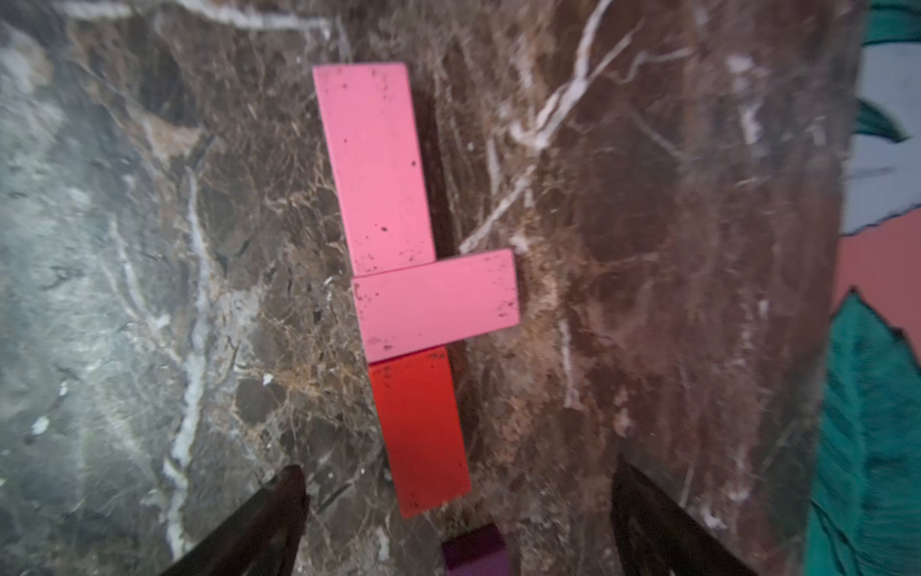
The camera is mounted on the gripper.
From the image, estimate how long the red block at [420, 428] really is.
About 61 mm, I think.
Could you estimate how far the dark purple block at [476, 554] is from the camera?
Close to 145 mm.
To grasp the red block at [420, 428], what opening width is needed?
Approximately 30 mm.
how far apart the red block at [420, 428] and the long pink block at [374, 170]
Best guess: 90 mm.
